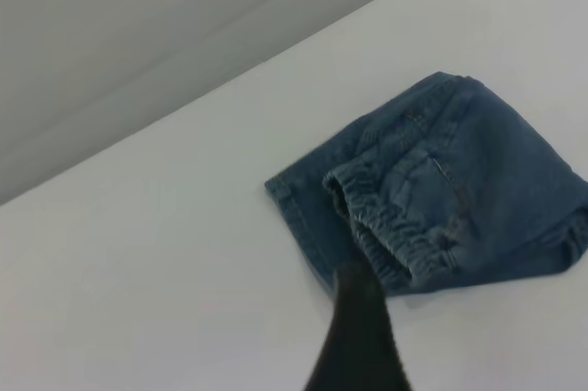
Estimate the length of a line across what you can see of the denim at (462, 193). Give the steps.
Actual size ≈ 26.2 cm
Edges: (321, 279), (546, 143)
Apparent size = sqrt((546 - 321)^2 + (279 - 143)^2) = 263 px
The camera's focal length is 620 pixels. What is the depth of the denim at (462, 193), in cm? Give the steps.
Distance from the camera = focal length * actual size / apparent size = 620 * 26.2 / 263 = 61.8 cm
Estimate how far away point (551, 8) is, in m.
0.795
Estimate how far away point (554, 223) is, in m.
0.589
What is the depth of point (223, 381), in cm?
59.3
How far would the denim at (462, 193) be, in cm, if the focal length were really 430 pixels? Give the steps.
Distance from the camera = focal length * actual size / apparent size = 430 * 26.2 / 263 = 42.8 cm
